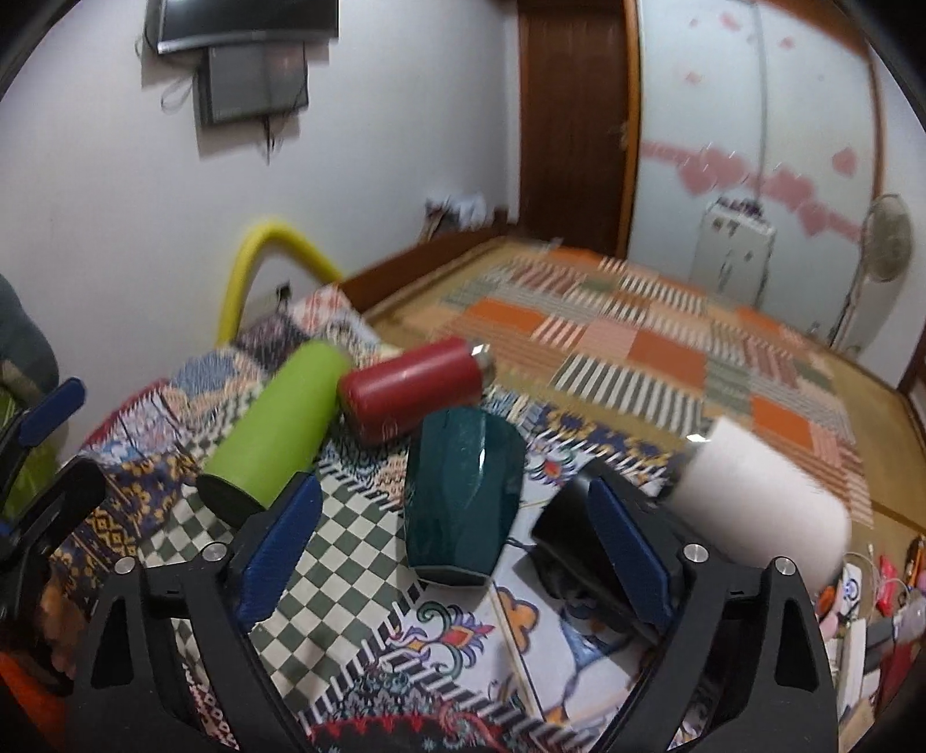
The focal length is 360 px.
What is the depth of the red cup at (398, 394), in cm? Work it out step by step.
Real span ≈ 12.2 cm
Opposite edges: (346, 414), (492, 359)
Apparent span = √((492 - 346)² + (414 - 359)²) = 156 px
Distance = focal length × real span / apparent span = 360 × 12.2 / 156 = 28.2 cm
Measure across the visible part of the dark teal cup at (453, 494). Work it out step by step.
Real span ≈ 6.3 cm
Opposite edges: (404, 490), (520, 500)
Apparent span = √((520 - 404)² + (500 - 490)²) = 116 px
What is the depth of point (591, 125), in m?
1.834
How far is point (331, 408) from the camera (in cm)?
26.8
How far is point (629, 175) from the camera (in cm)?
147.1
